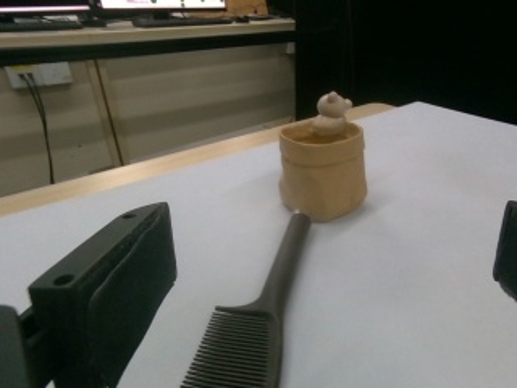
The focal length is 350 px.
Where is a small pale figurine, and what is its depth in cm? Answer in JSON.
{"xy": [328, 125], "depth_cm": 32.8}
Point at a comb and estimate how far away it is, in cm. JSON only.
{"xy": [238, 356], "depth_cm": 19.3}
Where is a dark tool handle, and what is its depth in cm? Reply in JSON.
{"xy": [272, 299], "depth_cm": 22.5}
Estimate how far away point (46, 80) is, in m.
1.144
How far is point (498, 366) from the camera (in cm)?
19.9
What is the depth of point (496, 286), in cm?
25.5
